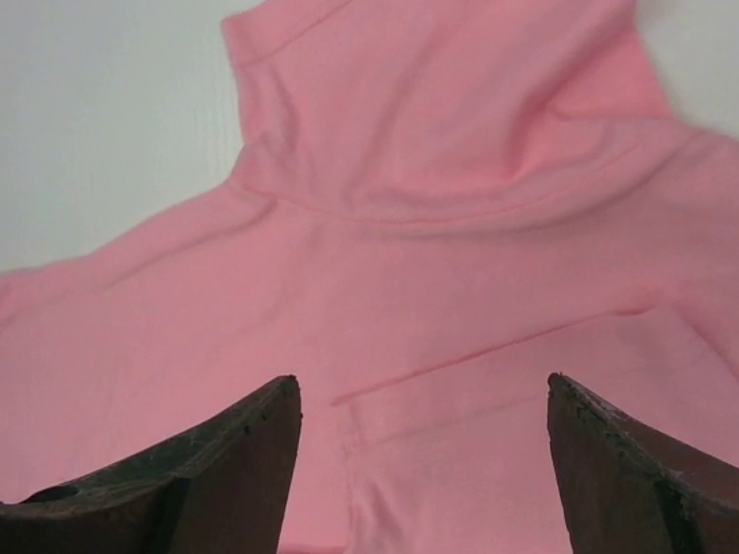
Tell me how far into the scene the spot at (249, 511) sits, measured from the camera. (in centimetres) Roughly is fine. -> 11 centimetres
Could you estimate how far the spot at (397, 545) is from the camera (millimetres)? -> 257 millimetres
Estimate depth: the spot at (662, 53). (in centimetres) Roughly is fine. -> 21 centimetres
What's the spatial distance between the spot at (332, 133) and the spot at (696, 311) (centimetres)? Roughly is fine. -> 17 centimetres
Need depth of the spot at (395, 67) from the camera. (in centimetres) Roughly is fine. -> 25 centimetres
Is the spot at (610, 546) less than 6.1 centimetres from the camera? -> no
